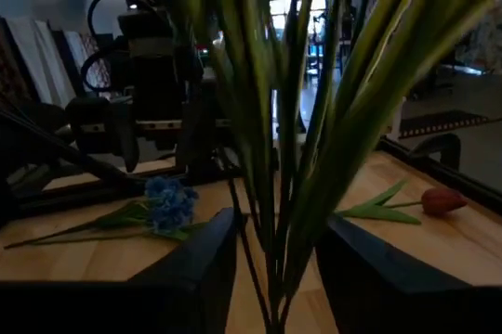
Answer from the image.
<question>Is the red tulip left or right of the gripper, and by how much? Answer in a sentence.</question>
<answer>It's 0.234 m right.</answer>
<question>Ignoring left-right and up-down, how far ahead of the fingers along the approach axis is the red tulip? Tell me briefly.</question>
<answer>Roughly 0.246 m.</answer>
